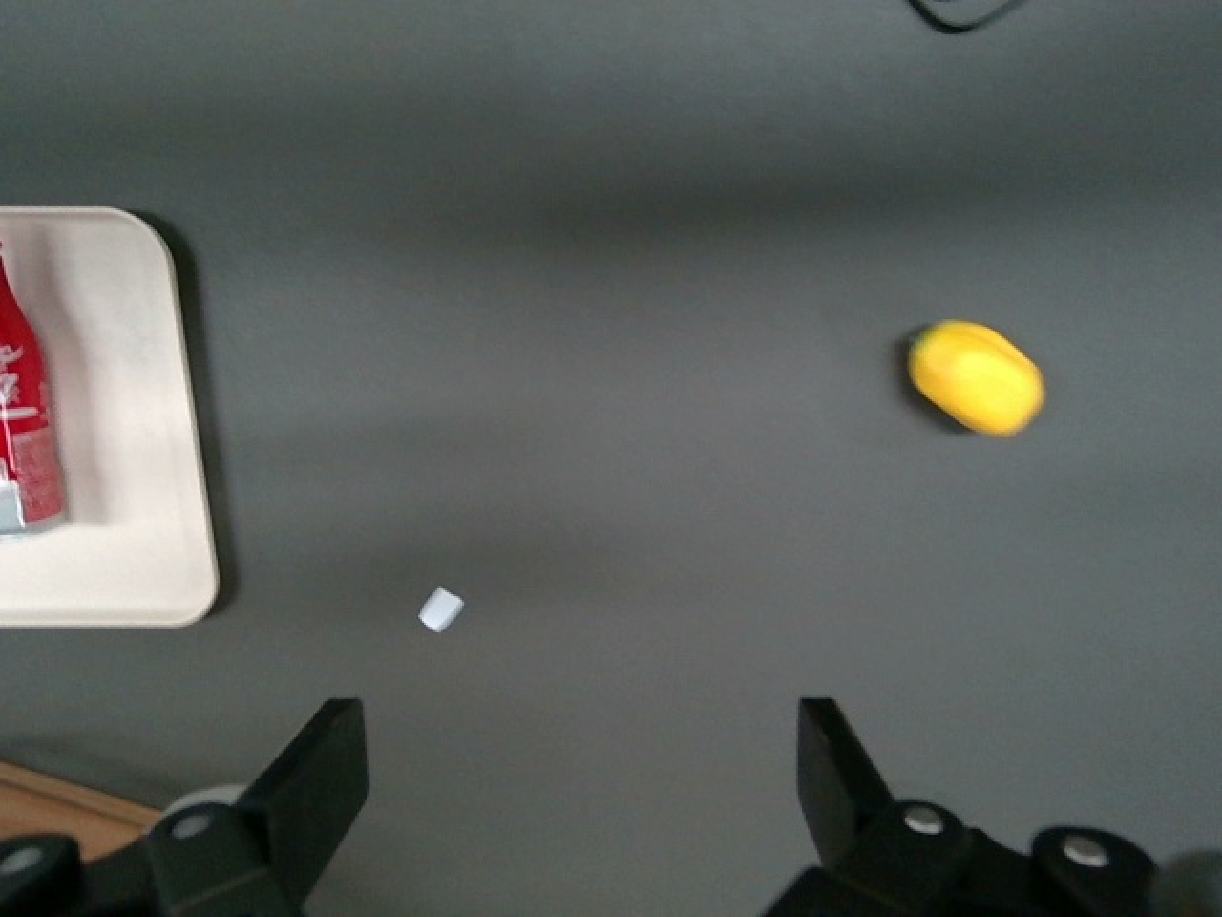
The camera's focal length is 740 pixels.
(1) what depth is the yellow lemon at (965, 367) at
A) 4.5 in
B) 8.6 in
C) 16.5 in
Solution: C) 16.5 in
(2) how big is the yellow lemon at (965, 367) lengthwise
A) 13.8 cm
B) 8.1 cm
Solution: B) 8.1 cm
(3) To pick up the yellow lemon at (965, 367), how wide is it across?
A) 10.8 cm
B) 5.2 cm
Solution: B) 5.2 cm
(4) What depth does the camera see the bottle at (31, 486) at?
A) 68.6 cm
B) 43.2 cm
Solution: B) 43.2 cm
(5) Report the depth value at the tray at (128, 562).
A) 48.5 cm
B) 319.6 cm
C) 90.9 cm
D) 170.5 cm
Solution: A) 48.5 cm
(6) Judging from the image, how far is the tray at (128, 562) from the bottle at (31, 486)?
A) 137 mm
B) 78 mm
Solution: B) 78 mm
